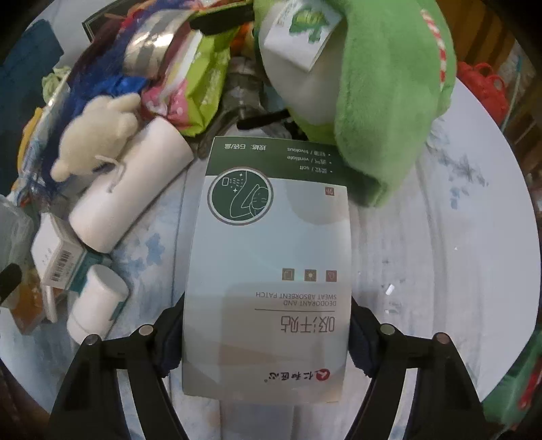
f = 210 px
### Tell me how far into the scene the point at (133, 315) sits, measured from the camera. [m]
0.119 meters or so.

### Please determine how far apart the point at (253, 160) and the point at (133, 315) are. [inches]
Estimated: 5.2 inches.

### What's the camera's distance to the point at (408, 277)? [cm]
Depth: 12.3 centimeters.

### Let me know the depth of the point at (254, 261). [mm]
Around 90 millimeters.

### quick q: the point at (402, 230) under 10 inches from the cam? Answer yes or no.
yes

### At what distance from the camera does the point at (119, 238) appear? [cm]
About 13.0 centimeters.

